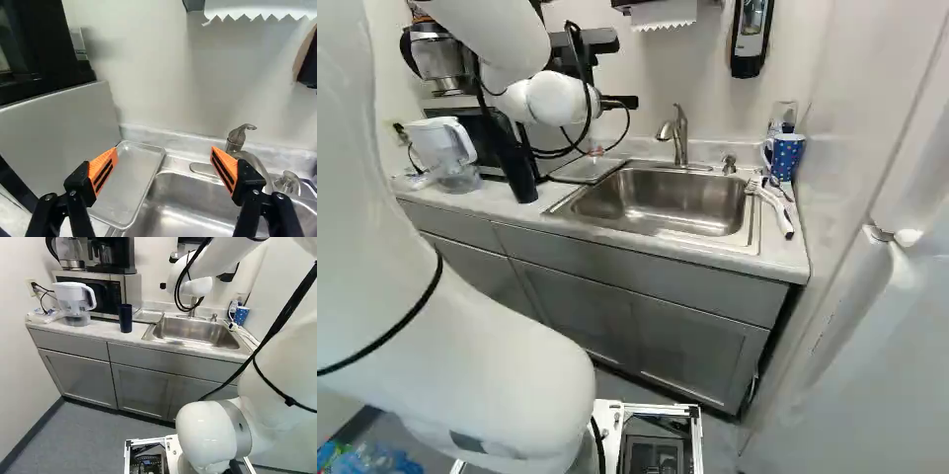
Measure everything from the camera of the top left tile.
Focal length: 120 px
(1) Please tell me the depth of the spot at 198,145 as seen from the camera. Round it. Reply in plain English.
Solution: I'd estimate 0.53m.
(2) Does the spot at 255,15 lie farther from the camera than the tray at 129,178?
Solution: no
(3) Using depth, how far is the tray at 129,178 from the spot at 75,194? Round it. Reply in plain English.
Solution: Best guess: 0.38m.
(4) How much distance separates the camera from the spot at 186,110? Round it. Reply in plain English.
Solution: 0.50m or so.
